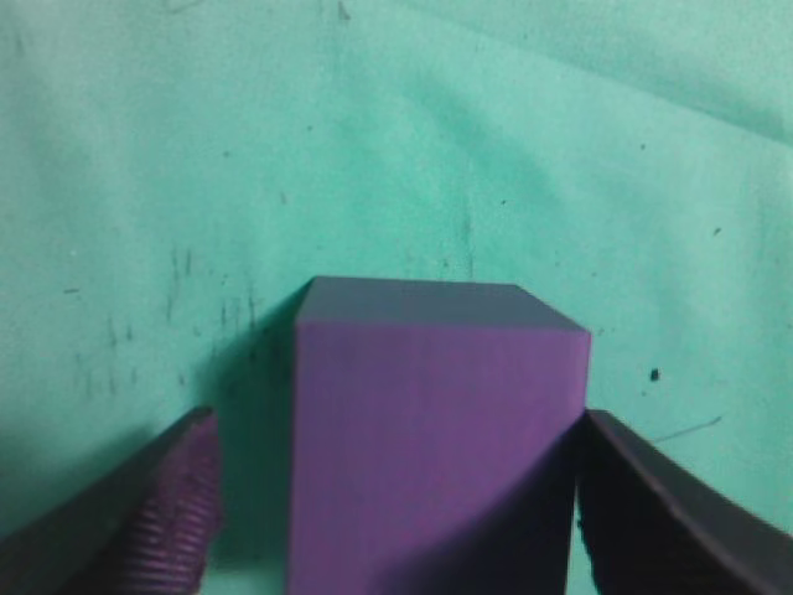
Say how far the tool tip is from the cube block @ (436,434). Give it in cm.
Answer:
1.1
